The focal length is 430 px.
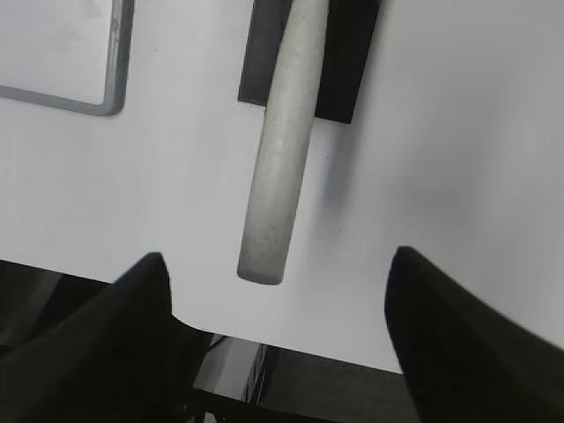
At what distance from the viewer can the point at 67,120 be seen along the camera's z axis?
1.032ft

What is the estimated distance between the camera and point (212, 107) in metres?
0.308

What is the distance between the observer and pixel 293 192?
17.2 cm

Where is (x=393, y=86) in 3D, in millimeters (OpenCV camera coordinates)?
(75, -74, 298)

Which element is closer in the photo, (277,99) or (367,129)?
(277,99)

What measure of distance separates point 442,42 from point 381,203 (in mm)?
116

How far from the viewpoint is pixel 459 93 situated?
29.7 centimetres

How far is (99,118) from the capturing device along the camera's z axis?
31.3 cm

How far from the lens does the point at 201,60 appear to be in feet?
0.984

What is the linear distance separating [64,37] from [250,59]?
0.126 meters

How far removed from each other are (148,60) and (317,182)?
0.481 feet

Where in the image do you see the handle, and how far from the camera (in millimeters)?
(278, 158), 165 millimeters

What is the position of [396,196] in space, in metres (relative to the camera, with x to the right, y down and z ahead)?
(0.082, 0.002, 0.318)

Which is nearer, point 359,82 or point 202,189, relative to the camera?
point 359,82

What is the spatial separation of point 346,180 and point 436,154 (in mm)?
65

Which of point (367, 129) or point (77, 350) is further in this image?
point (367, 129)

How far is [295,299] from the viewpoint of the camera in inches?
13.58

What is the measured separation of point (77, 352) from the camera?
0.072 m
